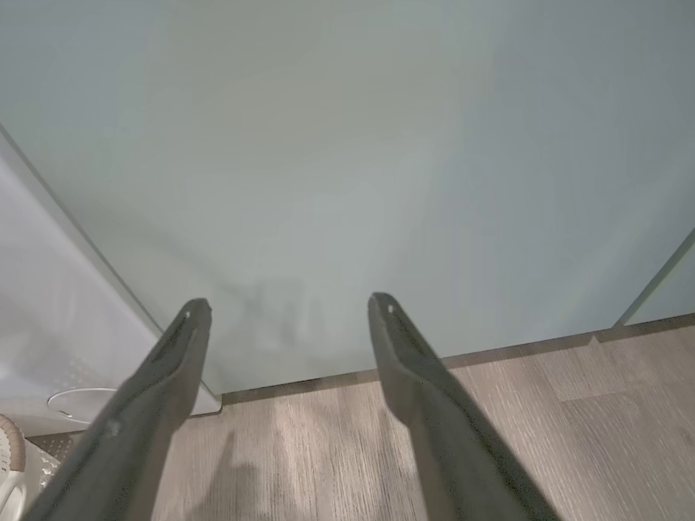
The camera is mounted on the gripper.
<question>What's the range from the camera to the point at (446,243) (cm)?</question>
<answer>26.6</answer>
<question>Which one is more in the foreground, the point at (99,116) or the point at (591,240)?</question>
<answer>point at (99,116)</answer>
<question>i need the depth for the point at (413,57)
Use cm.</question>
<answer>16.7</answer>
<question>I'd like to know the distance between the point at (91,281) and the point at (591,240). Use cm.</question>
<answer>34.5</answer>
<question>what is distance between the point at (293,334) and the point at (413,57)
Use cm.</question>
<answer>22.4</answer>
<question>In this picture, how far from the camera is the point at (293,334) (cm)?</question>
<answer>31.9</answer>
